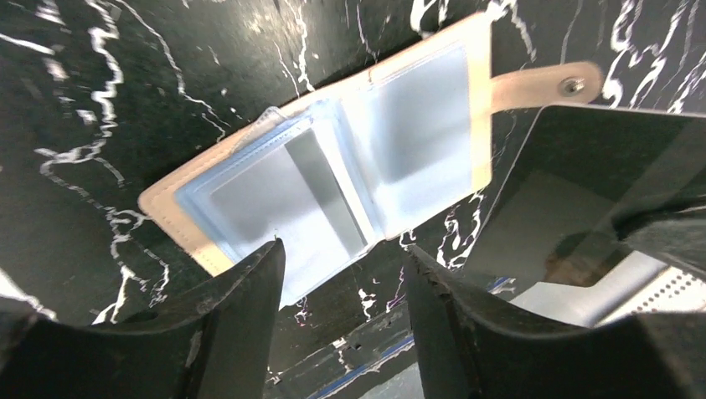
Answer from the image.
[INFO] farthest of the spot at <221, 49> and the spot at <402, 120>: spot at <402, 120>
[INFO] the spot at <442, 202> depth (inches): 8.4
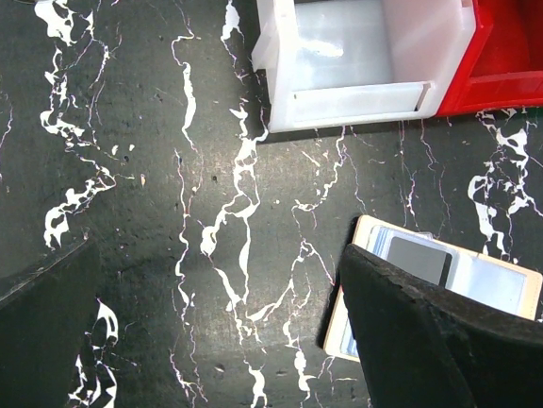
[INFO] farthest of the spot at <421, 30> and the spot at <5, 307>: spot at <421, 30>
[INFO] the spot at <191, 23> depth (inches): 11.6
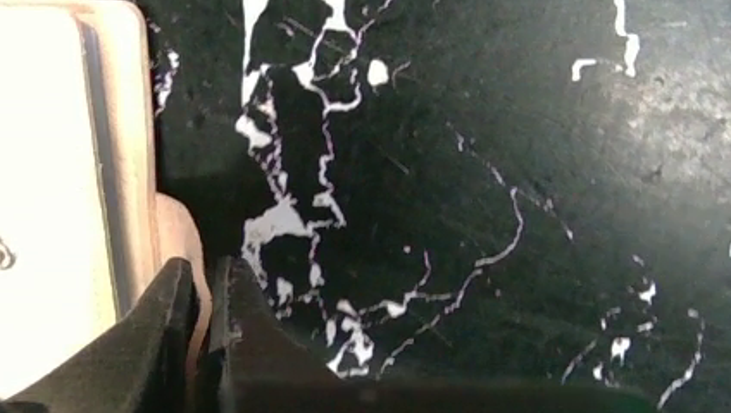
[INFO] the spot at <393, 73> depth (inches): 5.6
